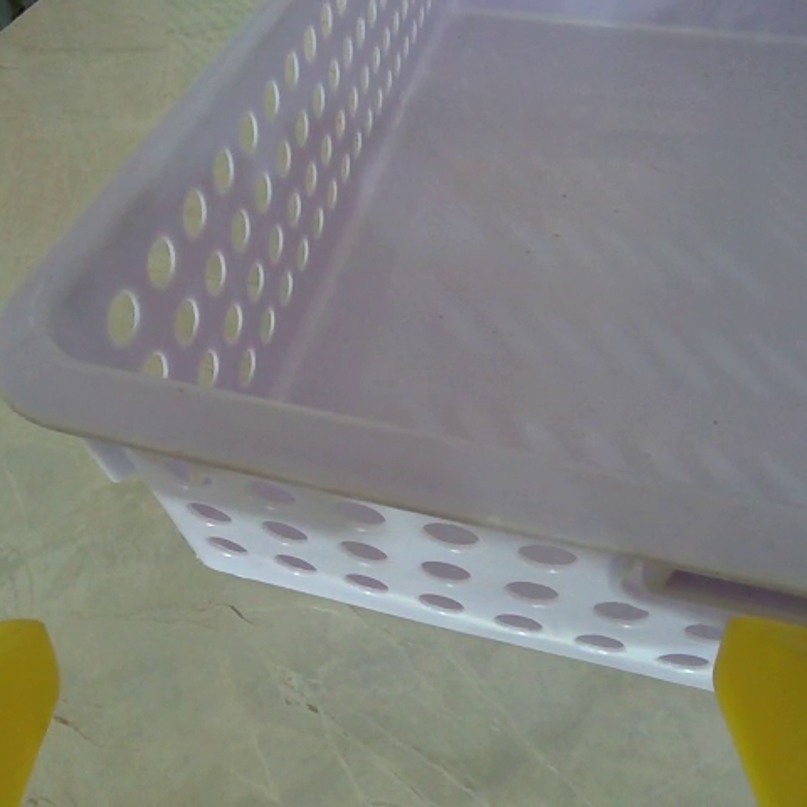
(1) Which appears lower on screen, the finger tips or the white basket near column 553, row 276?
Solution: The finger tips.
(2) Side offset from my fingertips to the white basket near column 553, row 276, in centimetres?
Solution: Right 5.6 cm.
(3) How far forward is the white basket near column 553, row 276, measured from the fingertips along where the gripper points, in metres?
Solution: 0.140 m.
